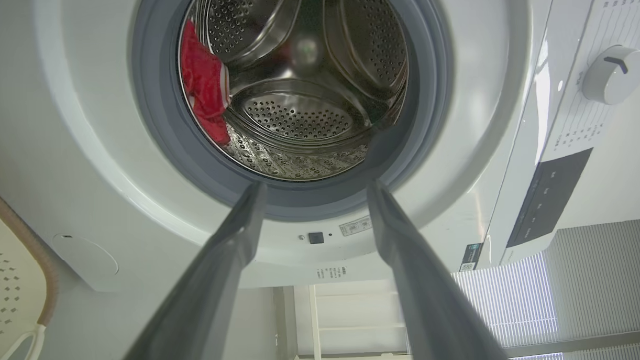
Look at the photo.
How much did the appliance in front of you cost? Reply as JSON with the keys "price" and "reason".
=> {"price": null, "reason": "The photo can't show what it cost."}
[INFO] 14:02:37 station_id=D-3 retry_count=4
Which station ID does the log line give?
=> The log line gives the station ID as D-3.
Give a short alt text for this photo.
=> Gripper facing an open front-loading washing machine
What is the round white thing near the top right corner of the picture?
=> A control knob
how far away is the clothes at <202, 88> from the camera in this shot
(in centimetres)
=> 43.5 cm.
